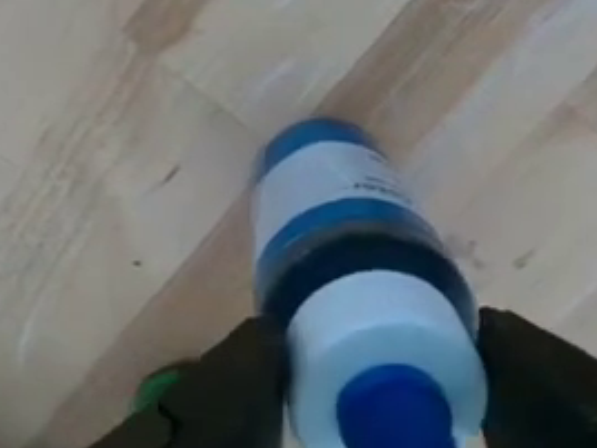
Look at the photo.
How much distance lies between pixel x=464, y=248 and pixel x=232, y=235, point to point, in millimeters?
65
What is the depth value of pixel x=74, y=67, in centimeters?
17.8
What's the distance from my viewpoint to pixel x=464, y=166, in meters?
0.192
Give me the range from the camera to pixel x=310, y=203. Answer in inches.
5.2
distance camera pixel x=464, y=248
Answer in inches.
8.0
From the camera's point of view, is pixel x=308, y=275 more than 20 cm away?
no
